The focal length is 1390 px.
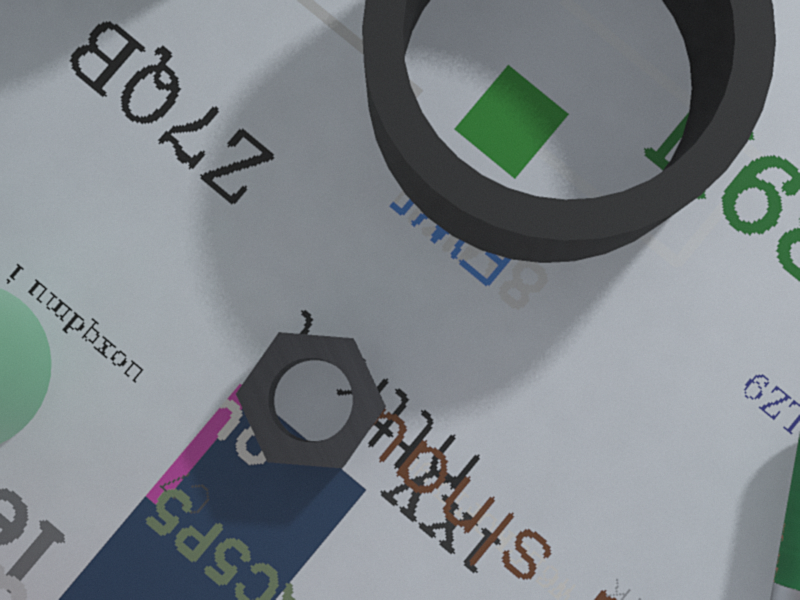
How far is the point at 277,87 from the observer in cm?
36.6

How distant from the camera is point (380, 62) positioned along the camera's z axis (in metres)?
0.318

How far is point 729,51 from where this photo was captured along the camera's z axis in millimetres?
323

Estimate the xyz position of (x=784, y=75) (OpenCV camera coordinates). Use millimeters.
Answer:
(101, -59, 366)

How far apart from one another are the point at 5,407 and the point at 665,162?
177 mm

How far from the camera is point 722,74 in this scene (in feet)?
1.076

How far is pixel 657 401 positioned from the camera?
35.9cm

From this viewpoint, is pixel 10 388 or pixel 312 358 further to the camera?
pixel 312 358

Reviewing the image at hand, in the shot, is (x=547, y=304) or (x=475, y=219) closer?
(x=475, y=219)

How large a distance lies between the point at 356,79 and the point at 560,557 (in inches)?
5.31

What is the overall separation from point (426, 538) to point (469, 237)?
0.255ft

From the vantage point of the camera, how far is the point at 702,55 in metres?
0.351

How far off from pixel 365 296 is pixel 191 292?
45 mm

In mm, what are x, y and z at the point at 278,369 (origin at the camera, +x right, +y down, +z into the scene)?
(-30, 17, 343)

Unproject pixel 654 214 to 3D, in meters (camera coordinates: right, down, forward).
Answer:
(0.058, -0.019, 0.315)

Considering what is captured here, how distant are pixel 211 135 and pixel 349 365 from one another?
73 mm

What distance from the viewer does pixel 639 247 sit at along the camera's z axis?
14.28 inches

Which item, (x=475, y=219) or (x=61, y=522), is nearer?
(x=475, y=219)

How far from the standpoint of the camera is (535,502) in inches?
14.07

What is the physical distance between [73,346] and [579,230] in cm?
13.6

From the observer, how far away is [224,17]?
0.368 m
